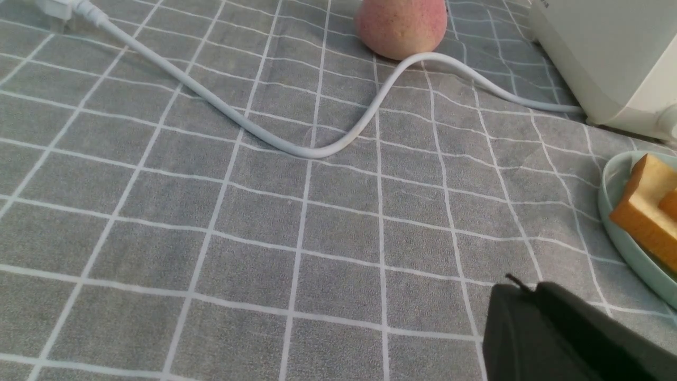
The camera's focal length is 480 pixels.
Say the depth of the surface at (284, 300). That's 23.1 centimeters.
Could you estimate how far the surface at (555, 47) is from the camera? Maybe 49.9 centimeters.
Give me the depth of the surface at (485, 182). Roughly 35.5 centimeters.
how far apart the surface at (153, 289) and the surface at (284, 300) I'd say 6.0 centimeters.
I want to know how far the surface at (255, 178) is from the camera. Somewhere near 28.4 centimeters.
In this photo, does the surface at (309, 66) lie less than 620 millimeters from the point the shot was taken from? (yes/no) yes
